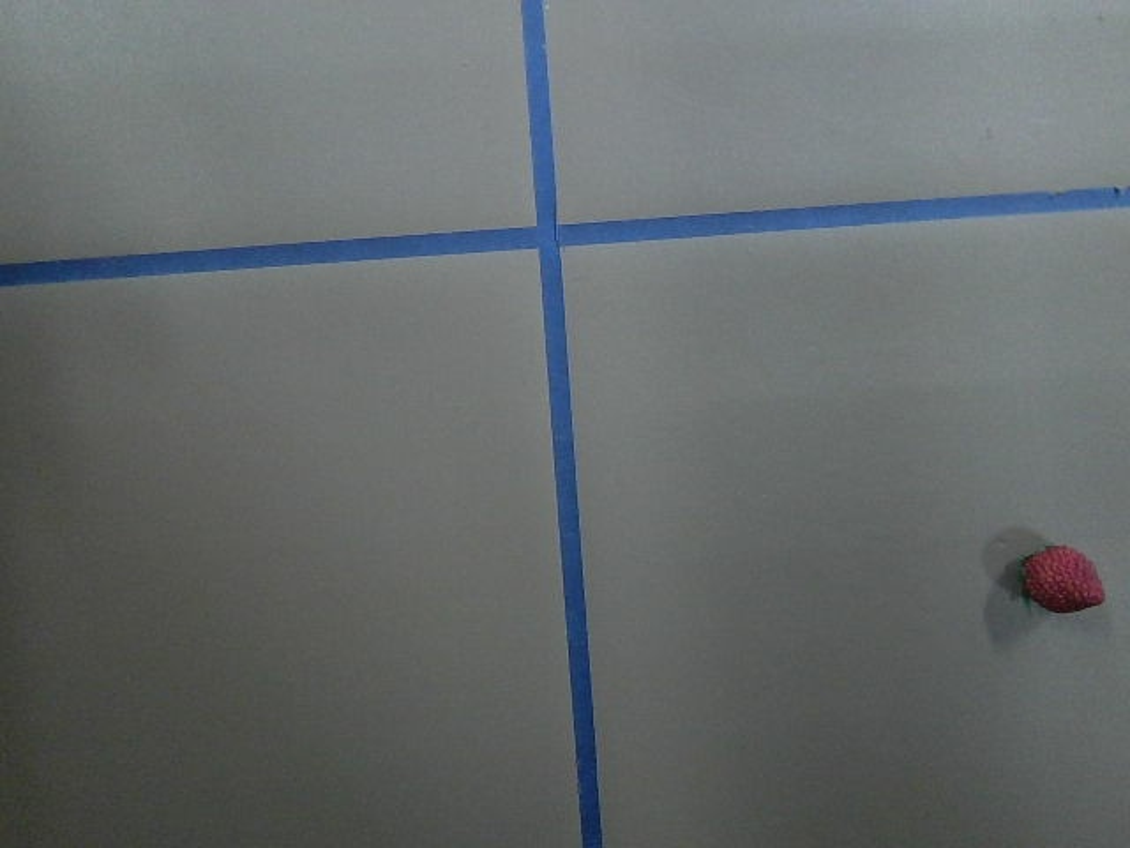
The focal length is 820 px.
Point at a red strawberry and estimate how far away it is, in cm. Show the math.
Pixel: (1062, 578)
Edges: (1063, 546), (1063, 612)
Apparent size = 612 - 546 = 66 px
True size ≈ 2.9 cm
Distance from the camera = focal length * true size / apparent size = 820 * 2.9 / 66 = 36.0 cm
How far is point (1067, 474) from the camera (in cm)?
39.2
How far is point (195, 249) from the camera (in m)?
0.379
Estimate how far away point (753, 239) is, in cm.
38.0
